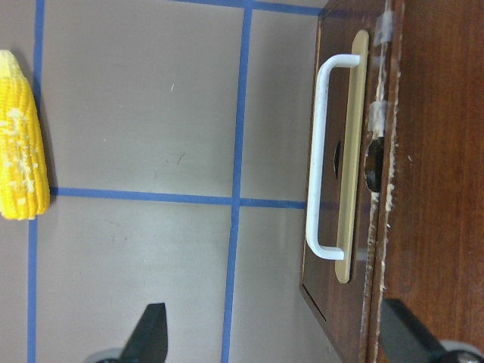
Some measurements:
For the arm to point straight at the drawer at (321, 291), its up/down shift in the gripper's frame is 0.08 metres down.
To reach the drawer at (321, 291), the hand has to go right.
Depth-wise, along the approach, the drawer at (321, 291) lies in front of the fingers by 0.20 metres.
